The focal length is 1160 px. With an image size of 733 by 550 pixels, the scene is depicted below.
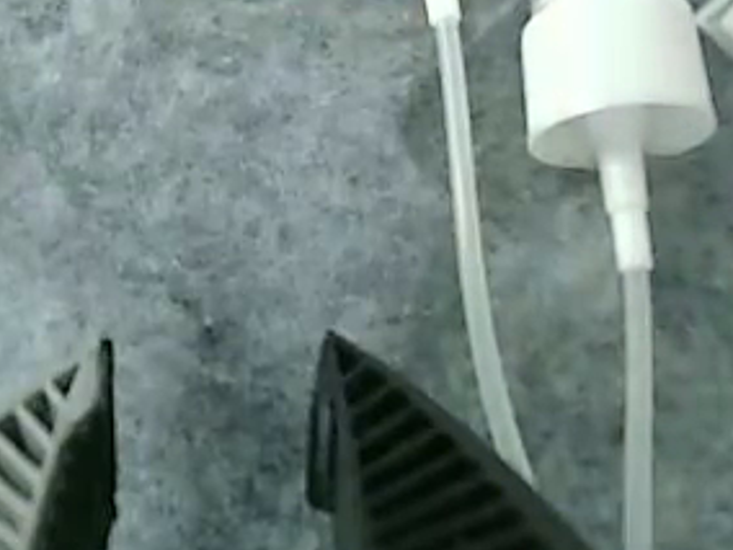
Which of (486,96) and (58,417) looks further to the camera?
(486,96)

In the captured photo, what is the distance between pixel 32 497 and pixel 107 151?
0.064 metres

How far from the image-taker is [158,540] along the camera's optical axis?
0.465 ft

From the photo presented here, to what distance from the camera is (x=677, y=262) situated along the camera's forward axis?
0.501 ft

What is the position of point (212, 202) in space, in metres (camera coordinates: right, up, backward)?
(-0.020, 0.009, -0.152)

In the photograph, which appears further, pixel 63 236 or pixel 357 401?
pixel 63 236

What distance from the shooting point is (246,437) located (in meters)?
0.145

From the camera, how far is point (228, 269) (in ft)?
0.492

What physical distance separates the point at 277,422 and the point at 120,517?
0.022 metres

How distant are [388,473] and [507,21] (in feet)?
0.243

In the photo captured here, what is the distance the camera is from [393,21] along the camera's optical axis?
0.523ft

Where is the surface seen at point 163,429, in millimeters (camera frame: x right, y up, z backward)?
(-25, -19, -145)

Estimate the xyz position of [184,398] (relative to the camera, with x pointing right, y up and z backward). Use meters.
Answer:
(-0.023, -0.016, -0.146)

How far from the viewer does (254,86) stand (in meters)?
0.156

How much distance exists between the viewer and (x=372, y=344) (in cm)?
14.8

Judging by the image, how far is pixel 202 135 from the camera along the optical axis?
15.4 centimetres

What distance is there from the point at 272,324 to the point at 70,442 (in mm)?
44

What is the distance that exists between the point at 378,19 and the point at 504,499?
0.077 metres

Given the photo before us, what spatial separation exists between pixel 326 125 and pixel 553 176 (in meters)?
0.030

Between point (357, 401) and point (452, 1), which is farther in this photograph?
point (452, 1)

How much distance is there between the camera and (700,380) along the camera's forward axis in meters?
0.149
